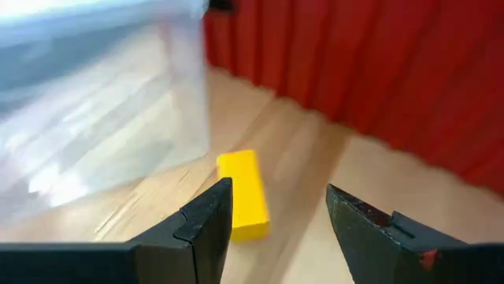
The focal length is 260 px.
fingers to the yellow block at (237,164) forward along the gripper's pointing direction (millimeters): 83
lateral gap from the jaws to the yellow block (millimeters; use signs: + is right): -23
